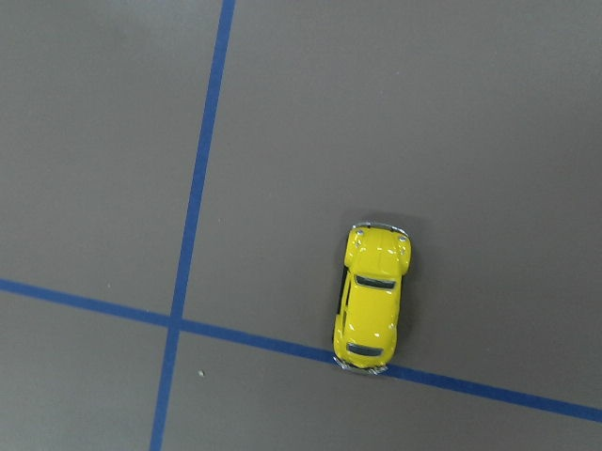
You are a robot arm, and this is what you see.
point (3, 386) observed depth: 15 inches
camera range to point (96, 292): 14 inches
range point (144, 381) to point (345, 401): 7 inches
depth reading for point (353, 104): 13 inches
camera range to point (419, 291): 13 inches
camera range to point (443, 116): 13 inches
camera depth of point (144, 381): 14 inches
